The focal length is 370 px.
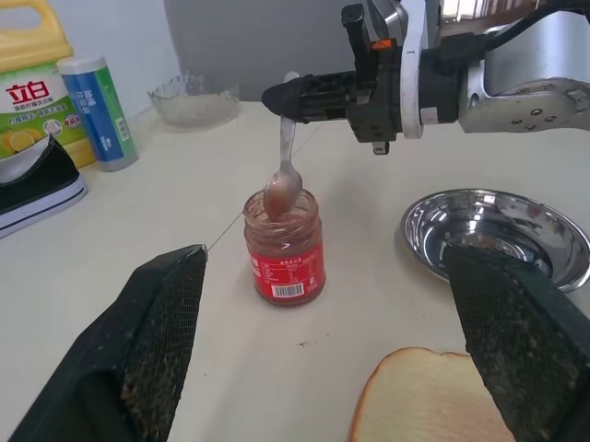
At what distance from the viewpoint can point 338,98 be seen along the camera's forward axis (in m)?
0.246

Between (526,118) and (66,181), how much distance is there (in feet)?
1.562

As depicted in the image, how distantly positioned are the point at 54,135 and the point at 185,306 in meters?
0.536

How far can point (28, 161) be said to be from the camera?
43.0 centimetres

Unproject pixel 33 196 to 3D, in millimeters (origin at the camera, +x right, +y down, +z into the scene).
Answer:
(-302, -31, 418)

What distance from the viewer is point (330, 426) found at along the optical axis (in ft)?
0.677

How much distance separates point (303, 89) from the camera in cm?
25.5

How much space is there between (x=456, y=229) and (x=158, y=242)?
287mm

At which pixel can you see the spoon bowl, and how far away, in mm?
(283, 191), 246 mm

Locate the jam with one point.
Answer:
(284, 250)

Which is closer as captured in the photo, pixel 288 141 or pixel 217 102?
pixel 288 141

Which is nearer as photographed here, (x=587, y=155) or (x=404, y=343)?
(x=404, y=343)

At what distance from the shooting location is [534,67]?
0.619 ft

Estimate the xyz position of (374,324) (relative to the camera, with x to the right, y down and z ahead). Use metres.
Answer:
(0.058, 0.073, 0.262)

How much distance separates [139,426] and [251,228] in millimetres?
190

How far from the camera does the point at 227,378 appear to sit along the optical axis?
0.779 ft

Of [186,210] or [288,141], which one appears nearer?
[288,141]

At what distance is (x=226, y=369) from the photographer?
0.243 m

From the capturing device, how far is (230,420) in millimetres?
215
